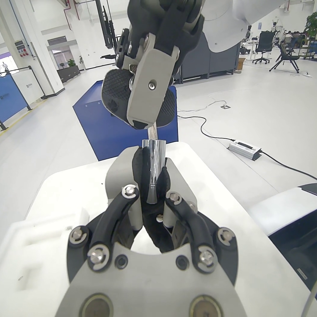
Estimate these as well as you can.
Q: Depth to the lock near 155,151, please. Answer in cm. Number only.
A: 10.6
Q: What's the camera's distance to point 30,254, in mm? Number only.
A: 286
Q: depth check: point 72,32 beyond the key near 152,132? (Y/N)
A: Y
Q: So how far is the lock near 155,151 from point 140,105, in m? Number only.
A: 0.034
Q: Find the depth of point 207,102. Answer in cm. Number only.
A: 277.1
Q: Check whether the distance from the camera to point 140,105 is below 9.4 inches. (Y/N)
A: Y
